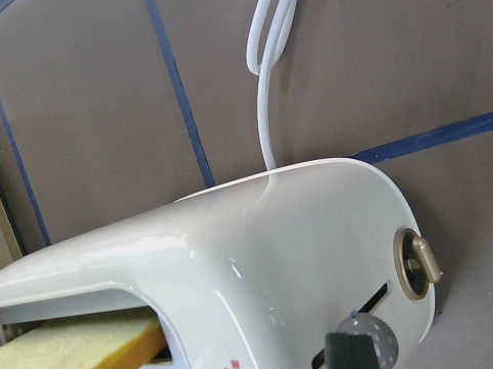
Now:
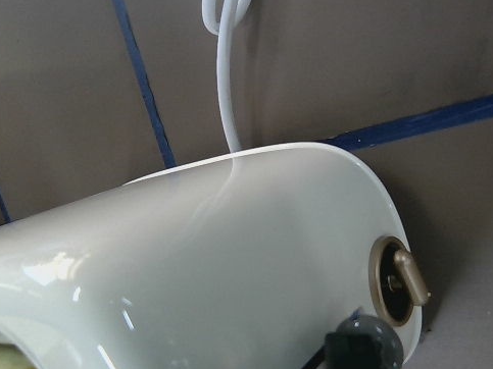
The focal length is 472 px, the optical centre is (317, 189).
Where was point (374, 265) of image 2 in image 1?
[397, 250]
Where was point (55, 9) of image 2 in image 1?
[108, 57]
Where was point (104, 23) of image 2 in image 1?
[153, 68]
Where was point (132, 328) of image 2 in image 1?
[238, 280]
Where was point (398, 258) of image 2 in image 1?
[416, 243]
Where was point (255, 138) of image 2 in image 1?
[287, 158]
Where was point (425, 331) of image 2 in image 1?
[437, 313]
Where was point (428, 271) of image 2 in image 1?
[437, 262]
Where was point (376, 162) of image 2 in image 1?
[391, 172]
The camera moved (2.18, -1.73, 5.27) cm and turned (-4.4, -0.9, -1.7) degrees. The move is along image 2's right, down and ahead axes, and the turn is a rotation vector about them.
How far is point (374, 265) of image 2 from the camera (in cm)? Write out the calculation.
Match in image 1: (397, 250)
Lens distortion: small
Corrected for the turn = (397, 250) rotated by (4.4, 0.9, 1.7) degrees = (403, 216)
Parallax in y = 216 - 265 = -49 px
Pixels from centre = 216 - 189 = 27 px
Depth = (focal length * move down - pixels from centre * move ahead) / parallax = (472 * (-1.73) - 27 * 5.27) / (-49) = (-816.56 - 142.29) / (-49) = -958.85 / (-49) = 19.6 cm
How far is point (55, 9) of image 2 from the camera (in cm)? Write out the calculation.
Match in image 1: (108, 57)
Lens distortion: small
Corrected for the turn = (108, 57) rotated by (4.4, 0.9, 1.7) degrees = (116, 12)
Parallax in x = 116 - 55 = 61 px
Pixels from centre = 116 - 317 = -201 px
Depth = (focal length * move right - pixels from centre * move ahead) / parallax = (472 * 2.18 - (-201) * 5.27) / 61 = (1028.96 - (-1059.27)) / 61 = 2088.23 / 61 = 34.2 cm
